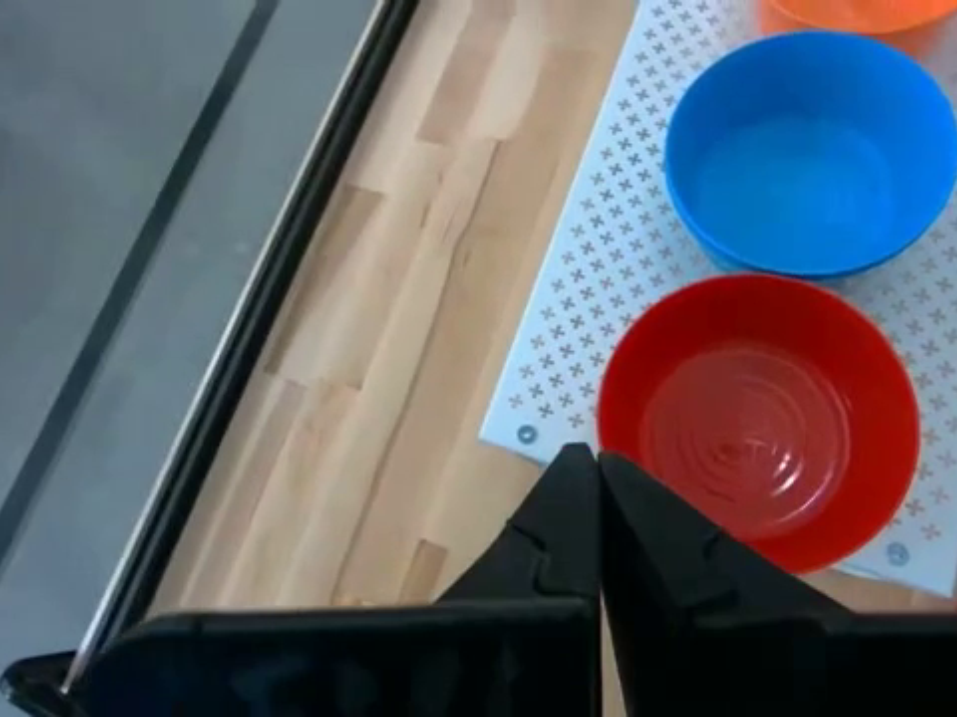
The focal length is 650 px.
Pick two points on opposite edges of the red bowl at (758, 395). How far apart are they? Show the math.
Real size ≈ 11.8 cm
Opposite edges: (641, 318), (903, 496)
Apparent size = √((903 - 641)² + (496 - 318)²) = 317 px
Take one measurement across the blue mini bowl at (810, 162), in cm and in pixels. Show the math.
Real size ≈ 11.8 cm
Opposite edges: (669, 133), (955, 174)
Apparent size = √((955 - 669)² + (174 - 133)²) = 289 px
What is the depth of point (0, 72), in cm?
197.6
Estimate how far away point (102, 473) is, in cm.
150.4
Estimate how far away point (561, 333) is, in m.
0.327
